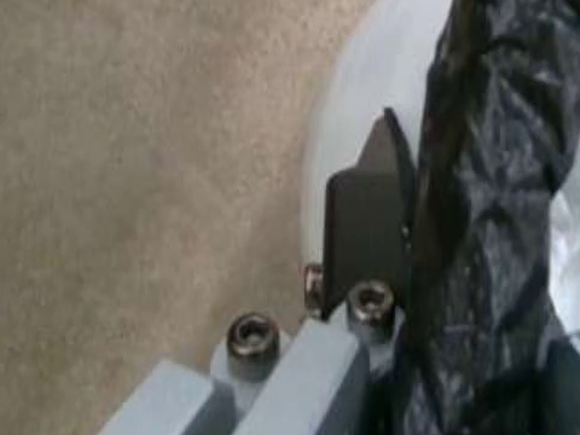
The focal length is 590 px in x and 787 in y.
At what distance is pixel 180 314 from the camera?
42.6 centimetres

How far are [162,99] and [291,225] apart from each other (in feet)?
0.393

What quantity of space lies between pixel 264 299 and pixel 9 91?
0.680 feet

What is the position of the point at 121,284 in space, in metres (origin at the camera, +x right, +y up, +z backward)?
(-0.113, -0.033, -0.420)

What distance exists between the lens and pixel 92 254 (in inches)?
16.50

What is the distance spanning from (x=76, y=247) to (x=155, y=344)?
0.237 ft

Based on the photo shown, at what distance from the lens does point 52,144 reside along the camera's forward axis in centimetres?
42.6

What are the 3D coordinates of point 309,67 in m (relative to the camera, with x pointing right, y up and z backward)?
(0.017, 0.094, -0.488)

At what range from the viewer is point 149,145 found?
0.442 m

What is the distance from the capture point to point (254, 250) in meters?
0.448

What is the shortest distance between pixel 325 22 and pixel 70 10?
199mm

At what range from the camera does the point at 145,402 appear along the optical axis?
0.084m

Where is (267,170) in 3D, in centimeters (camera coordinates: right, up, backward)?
(-1.6, 2.8, -46.1)

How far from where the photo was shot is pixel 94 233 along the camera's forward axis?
0.422m

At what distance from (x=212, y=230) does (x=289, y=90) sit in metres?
0.108

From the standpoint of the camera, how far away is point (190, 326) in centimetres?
42.6

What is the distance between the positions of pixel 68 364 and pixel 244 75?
0.199 m

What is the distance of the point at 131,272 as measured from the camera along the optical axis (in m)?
0.423
